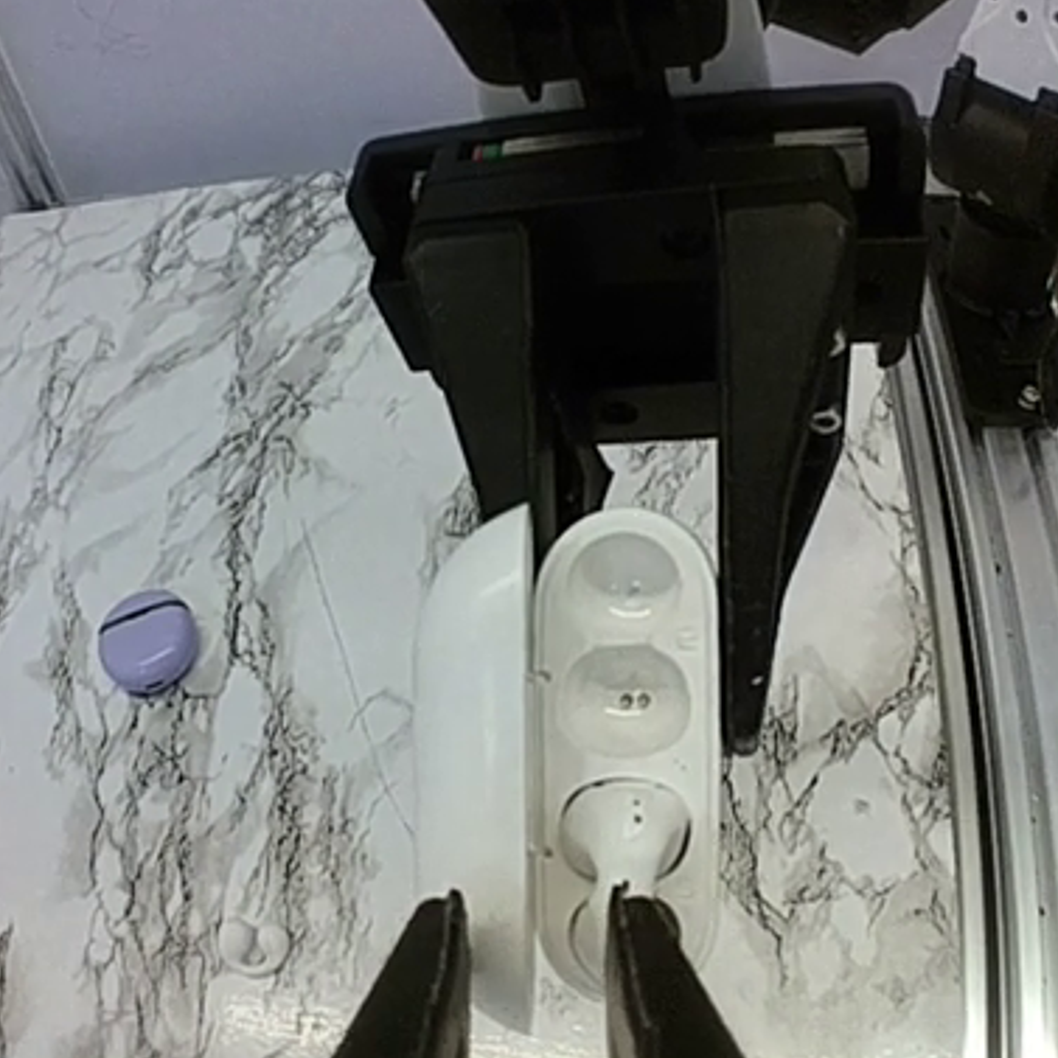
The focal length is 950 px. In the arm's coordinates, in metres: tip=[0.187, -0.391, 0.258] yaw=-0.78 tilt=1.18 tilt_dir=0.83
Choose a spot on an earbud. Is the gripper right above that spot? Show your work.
Earbud: pixel (627, 826)
Spot straight below the gripper: (540, 945)
Error right in the image ≈ 0.009 m
Error up in the image ≈ 0.015 m
Image right, in the arm's axes = (cos(yaw), sin(yaw)) = (cos(-0.78), sin(-0.78)) = (0.711, -0.703)
Image up, in the arm's axes = (-sin(yaw), cos(yaw)) = (0.703, 0.711)
Move = error right · image right + error up · image up = 0.009 · (0.711, -0.703) + 0.015 · (0.703, 0.711) = (0.017, 0.004) m
New position = tip + move = (0.187, -0.391) + (0.017, 0.004) = (0.204, -0.387) m
Distance to move = √(0.017² + 0.004²) = 0.017 m
Lined up (within 0.02 m)? 0.017 < 0.02, so yes
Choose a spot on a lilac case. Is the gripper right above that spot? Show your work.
Lilac case: pixel (147, 635)
Spot straight below the gripper: (540, 945)
Error right in the image ≈ -0.205 m
Error up in the image ≈ 0.188 m
Image right, in the arm's axes = (cos(yaw), sin(yaw)) = (cos(-0.78), sin(-0.78)) = (0.711, -0.703)
Image up, in the arm's axes = (-sin(yaw), cos(yaw)) = (0.703, 0.711)
Move = error right · image right + error up · image up = -0.205 · (0.711, -0.703) + 0.188 · (0.703, 0.711) = (-0.014, 0.278) m
New position = tip + move = (0.187, -0.391) + (-0.014, 0.278) = (0.173, -0.113) m
Distance to move = √((-0.014)² + 0.278²) = 0.278 m
Lined up (within 0.02 m)? 0.278 ≥ 0.02, so no
